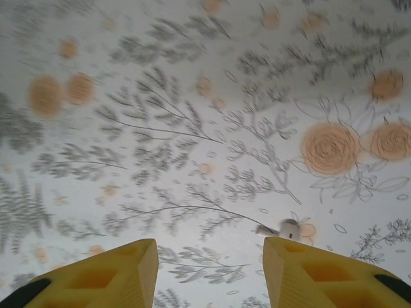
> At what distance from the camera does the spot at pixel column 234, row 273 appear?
216 mm.
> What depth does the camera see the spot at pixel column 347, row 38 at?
172 mm.
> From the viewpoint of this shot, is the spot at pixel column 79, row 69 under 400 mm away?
Yes.
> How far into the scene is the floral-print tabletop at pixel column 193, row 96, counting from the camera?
205 mm.
